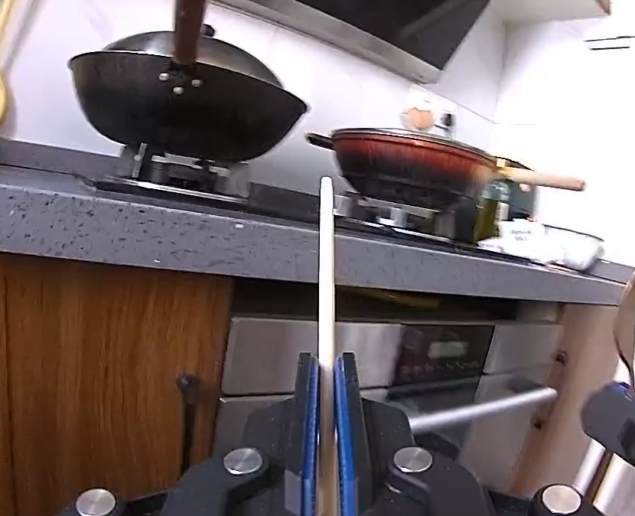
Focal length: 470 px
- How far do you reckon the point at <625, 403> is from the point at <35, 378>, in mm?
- roughly 371mm
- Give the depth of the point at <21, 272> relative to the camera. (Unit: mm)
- I'd say 290mm.
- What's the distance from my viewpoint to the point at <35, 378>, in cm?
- Depth: 30.9cm.
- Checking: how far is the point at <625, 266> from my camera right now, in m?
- I'd say 0.991m.
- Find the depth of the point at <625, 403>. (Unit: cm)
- The depth is 13.1cm.
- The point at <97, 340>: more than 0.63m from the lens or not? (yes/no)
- no
